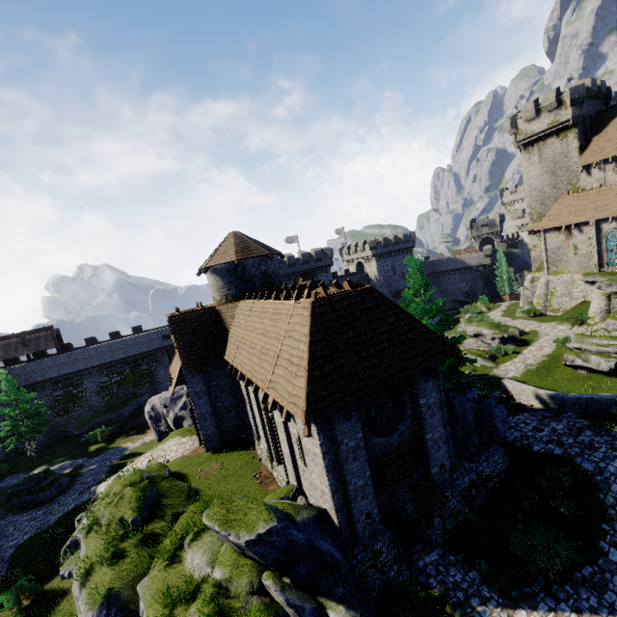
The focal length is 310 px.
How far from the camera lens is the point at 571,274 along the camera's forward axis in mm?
35562

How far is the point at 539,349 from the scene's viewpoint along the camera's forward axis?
28562 millimetres

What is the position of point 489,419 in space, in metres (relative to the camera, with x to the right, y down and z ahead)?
(8.36, 5.15, 14.27)

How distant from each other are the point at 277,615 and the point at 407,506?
7.13 m

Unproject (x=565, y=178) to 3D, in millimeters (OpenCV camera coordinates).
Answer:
(30242, -15263, 36312)

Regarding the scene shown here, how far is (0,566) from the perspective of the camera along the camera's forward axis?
19.5 m

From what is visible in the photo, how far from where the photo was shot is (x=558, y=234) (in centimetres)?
3572

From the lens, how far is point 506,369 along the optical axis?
26.8 metres

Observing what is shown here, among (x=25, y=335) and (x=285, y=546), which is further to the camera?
(x=25, y=335)

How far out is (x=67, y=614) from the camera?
1535 cm

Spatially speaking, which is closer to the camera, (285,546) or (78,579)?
(285,546)

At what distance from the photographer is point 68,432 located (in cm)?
4022

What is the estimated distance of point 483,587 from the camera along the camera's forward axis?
10742 millimetres

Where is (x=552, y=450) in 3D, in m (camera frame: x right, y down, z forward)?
(11.31, 6.58, 14.27)

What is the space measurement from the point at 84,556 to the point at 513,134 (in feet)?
181

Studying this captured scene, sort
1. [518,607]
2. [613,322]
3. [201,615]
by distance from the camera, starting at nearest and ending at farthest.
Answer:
[201,615] → [518,607] → [613,322]

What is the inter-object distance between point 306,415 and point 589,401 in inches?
651

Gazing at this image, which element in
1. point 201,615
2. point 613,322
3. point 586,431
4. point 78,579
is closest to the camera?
point 201,615

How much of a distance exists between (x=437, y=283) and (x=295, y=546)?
64.7 m

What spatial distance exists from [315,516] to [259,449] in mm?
8396

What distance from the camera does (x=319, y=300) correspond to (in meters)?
11.9

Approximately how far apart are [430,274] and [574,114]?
116 feet

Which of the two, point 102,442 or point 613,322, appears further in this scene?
point 102,442
